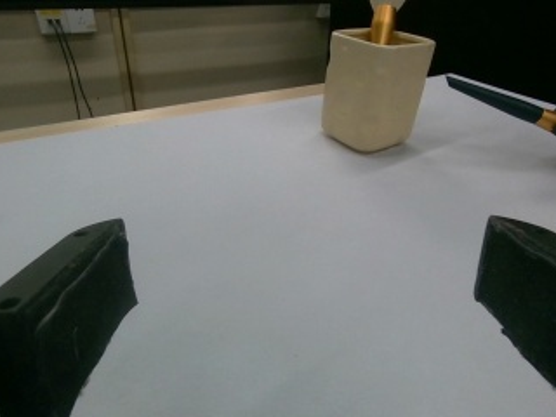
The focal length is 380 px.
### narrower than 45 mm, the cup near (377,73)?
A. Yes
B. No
B

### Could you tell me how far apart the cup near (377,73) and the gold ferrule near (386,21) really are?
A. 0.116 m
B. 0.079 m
B

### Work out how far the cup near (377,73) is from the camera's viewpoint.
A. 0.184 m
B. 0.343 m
B

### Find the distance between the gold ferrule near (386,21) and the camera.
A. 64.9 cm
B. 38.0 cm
B

